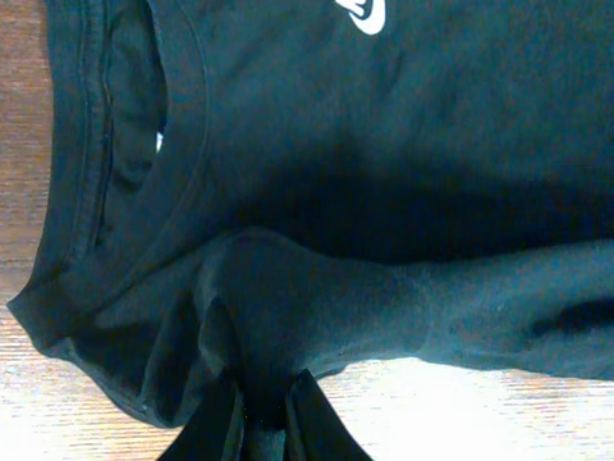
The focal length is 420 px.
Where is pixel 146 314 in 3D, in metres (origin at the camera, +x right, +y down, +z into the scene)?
(-0.069, 0.036, 0.174)

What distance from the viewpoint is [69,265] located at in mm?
170

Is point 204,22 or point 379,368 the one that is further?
point 379,368

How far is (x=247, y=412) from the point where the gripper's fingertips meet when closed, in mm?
14

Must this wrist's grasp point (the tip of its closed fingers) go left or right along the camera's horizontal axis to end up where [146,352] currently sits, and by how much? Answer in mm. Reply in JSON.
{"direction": "left", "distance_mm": 58}

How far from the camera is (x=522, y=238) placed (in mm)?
208

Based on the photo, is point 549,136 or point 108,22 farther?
point 549,136

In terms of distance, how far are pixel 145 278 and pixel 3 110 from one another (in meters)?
0.09

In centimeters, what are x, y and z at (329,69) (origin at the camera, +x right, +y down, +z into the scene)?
(1.0, -7.2, 18.9)

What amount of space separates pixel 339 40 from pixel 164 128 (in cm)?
8.8

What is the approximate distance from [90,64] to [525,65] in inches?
7.90

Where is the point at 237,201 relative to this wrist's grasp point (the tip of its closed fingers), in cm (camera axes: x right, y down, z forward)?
(-2.1, -4.7, 8.9)

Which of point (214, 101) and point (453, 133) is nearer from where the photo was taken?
point (214, 101)

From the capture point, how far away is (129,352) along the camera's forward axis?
0.557ft

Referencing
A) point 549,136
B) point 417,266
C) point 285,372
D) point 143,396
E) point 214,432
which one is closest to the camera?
point 214,432

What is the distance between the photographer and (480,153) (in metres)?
0.20

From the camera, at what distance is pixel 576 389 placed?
0.23 meters

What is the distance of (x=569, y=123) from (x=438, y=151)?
7.0 centimetres

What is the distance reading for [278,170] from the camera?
0.19 m

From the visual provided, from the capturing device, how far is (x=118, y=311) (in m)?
0.17

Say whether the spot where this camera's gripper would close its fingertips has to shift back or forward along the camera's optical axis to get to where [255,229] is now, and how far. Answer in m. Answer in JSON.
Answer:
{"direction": "forward", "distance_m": 0.090}

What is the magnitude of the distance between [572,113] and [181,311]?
209mm

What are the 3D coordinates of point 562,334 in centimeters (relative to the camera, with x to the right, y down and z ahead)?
(11.9, 4.9, 20.4)

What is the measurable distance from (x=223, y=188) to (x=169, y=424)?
10.3 cm

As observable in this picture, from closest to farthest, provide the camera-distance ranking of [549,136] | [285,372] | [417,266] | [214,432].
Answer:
1. [214,432]
2. [285,372]
3. [417,266]
4. [549,136]

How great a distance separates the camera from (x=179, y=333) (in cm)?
17.2

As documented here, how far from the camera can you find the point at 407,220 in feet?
0.65
